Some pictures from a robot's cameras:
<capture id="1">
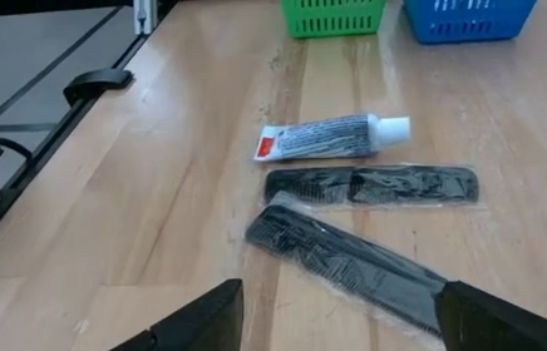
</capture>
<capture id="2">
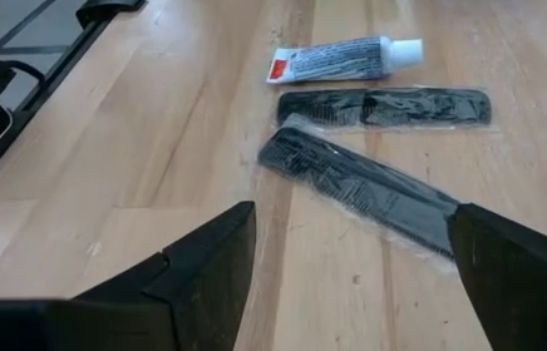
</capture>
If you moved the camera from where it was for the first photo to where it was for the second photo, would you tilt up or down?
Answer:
down
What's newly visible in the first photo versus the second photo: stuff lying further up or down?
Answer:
up
